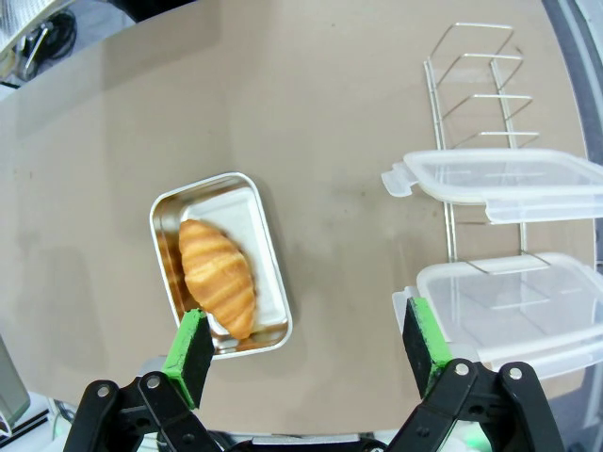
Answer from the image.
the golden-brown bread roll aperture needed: 70mm
